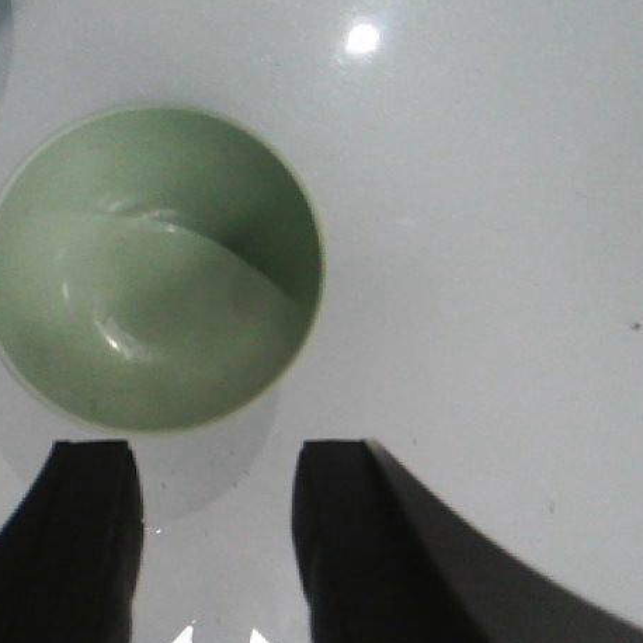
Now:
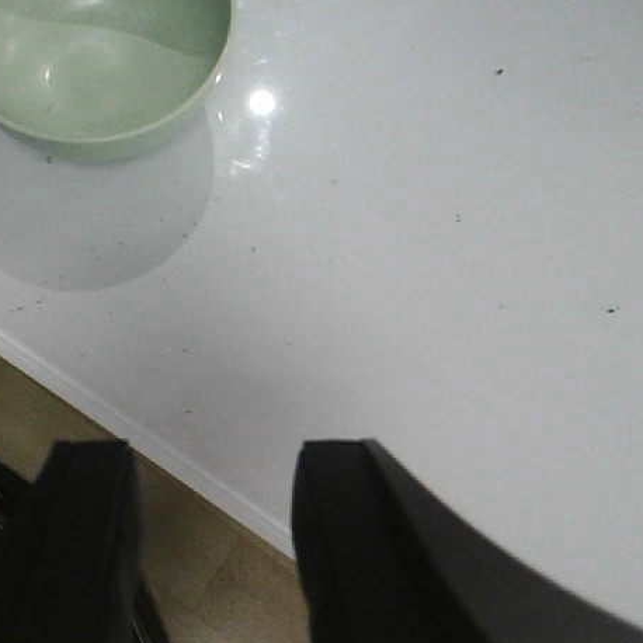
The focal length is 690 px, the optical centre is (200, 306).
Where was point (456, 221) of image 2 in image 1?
[554, 512]
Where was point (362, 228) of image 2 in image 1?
hidden
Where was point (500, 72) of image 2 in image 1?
[637, 326]
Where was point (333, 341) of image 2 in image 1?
hidden
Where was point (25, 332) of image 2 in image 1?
hidden
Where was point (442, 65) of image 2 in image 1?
[570, 307]
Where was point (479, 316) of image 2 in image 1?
hidden
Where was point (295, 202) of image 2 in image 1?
hidden
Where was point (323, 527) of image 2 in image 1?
on the gripper
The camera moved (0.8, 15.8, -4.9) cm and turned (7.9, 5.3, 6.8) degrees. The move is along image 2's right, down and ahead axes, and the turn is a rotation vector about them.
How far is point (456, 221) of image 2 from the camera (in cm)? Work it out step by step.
Match in image 1: (554, 512)
Lens distortion: small
With the camera's turn undone = (554, 512) rotated by (-7.9, -5.3, -6.8) degrees = (518, 568)
Shift in y = 568 − 221 = 347 px
Pixels from centre = 568 − 306 = 262 px
Depth = (focal length × move down − pixels from centre × move ahead) ÷ shift = (690 × 15.8 − 262 × (-4.9)) ÷ 347 = (10902 − (-1283.8)) ÷ 347 = 12185.8 ÷ 347 = 35.1 cm
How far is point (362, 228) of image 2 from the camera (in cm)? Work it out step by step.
Match in image 1: hidden, so can't triangulate
Depth by eye ≈ 34.9 cm
